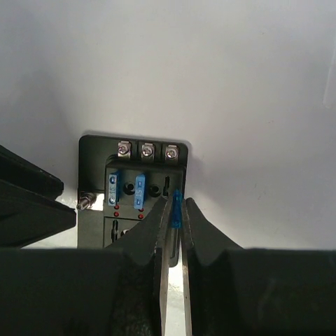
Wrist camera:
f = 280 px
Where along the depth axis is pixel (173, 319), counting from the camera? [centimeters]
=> The camera is 20.2 centimeters from pixel (173, 319).
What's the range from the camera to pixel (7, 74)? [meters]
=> It's 0.182 meters away.
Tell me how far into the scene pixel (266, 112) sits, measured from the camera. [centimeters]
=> Roughly 16.8 centimeters from the viewpoint.
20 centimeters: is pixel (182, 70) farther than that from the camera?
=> nope
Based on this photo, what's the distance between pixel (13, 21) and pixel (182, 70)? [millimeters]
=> I get 110 millimeters.
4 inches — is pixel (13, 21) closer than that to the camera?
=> nope
